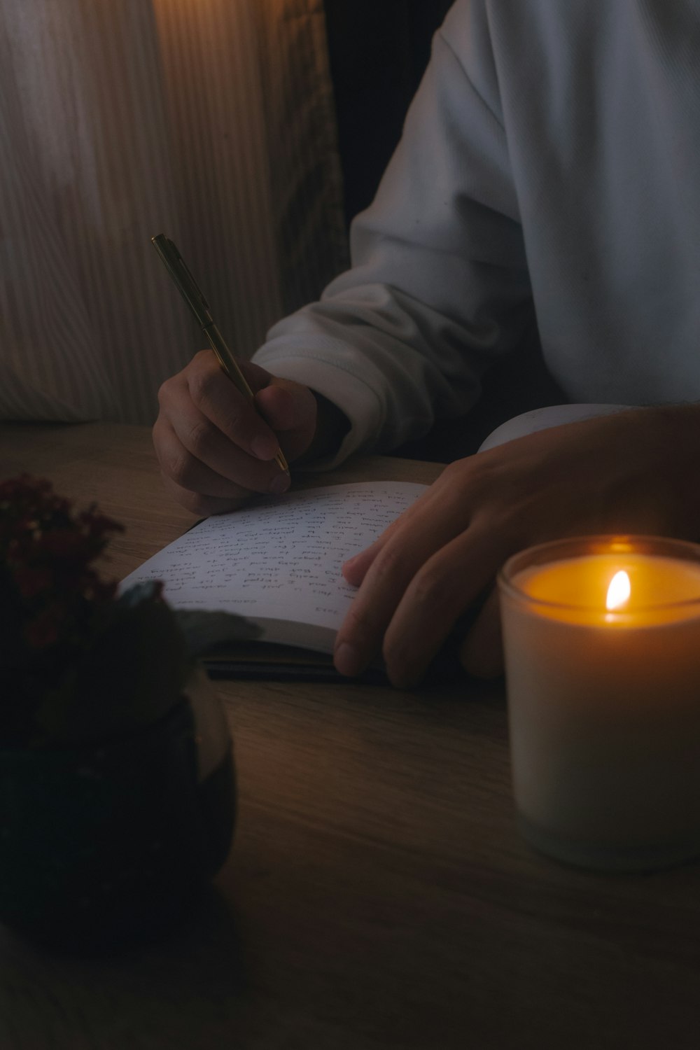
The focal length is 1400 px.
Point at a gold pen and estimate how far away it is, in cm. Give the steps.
Location: (206, 319)
Edges: (159, 233), (288, 472)
Apparent span = √((288 - 159)² + (472 - 233)²) = 272 px
True span ≈ 13.0 cm
Distance from the camera = focal length × true span / apparent span = 1400 × 13.0 / 272 = 66.9 cm
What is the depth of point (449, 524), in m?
0.529
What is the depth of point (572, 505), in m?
0.536
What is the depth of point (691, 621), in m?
0.421
